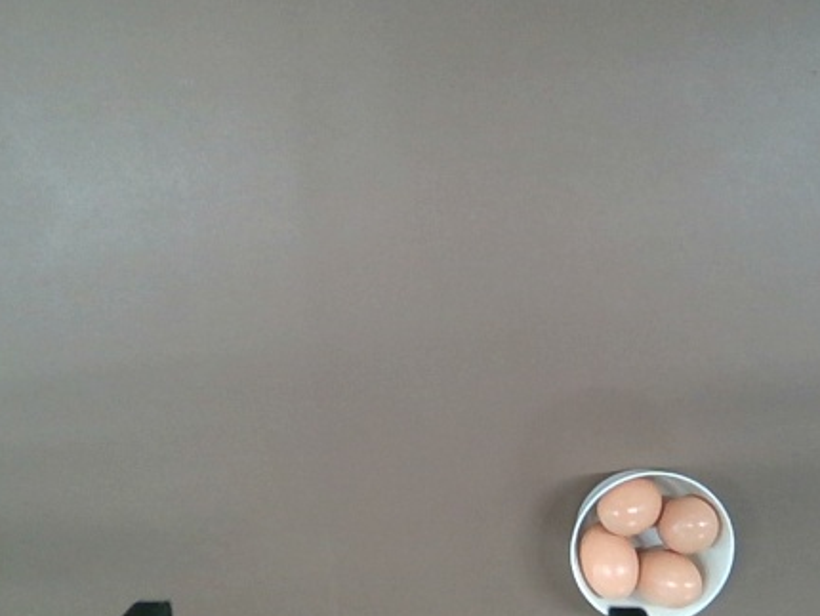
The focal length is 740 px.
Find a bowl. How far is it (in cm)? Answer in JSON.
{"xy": [714, 561], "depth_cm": 52.9}
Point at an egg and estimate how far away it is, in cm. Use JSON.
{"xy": [607, 555], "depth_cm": 52.7}
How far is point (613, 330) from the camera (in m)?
0.55
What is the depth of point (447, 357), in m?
0.55
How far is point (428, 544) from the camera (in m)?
0.57
